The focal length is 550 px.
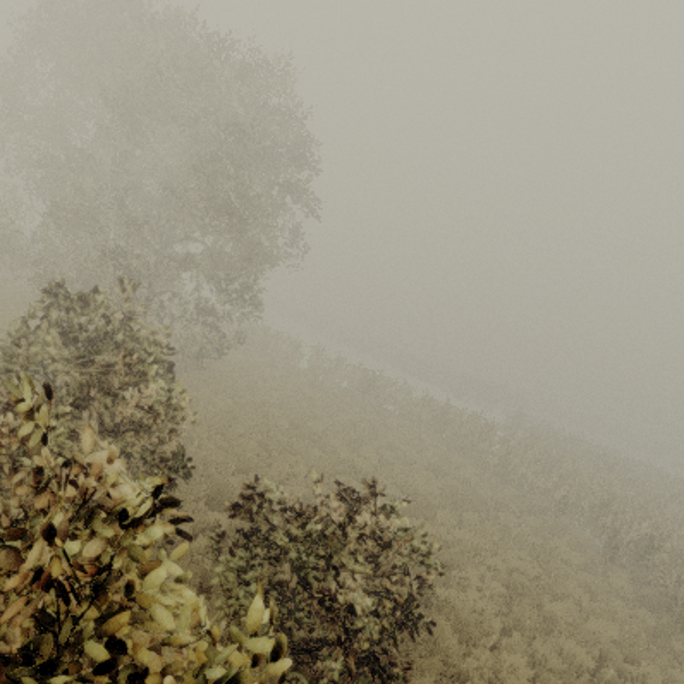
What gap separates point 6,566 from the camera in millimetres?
2006

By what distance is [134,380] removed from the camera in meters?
7.90

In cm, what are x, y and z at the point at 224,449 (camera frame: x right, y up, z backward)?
(-306, -267, -1391)

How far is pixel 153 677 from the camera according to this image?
2653mm

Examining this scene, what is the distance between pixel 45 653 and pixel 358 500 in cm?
588

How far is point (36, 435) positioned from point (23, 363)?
5.47 metres

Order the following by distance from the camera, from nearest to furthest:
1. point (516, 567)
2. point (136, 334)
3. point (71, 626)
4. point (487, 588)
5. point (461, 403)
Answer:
point (71, 626), point (136, 334), point (487, 588), point (516, 567), point (461, 403)

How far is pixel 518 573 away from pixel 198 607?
1303cm

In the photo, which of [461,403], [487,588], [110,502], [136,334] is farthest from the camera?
[461,403]

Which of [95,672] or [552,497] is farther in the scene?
[552,497]

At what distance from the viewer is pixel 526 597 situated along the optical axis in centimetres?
1189

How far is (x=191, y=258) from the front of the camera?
57.0 ft

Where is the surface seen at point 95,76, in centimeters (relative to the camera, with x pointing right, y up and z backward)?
(-1021, 1100, -2065)

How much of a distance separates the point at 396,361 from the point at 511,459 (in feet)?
107

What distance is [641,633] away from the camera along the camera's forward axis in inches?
532

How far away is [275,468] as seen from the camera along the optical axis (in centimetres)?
1343

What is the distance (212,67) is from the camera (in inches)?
697

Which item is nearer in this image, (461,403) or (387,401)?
(387,401)

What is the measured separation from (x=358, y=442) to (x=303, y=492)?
6.70 m

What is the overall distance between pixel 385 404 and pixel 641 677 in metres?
21.6

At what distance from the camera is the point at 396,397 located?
101 ft
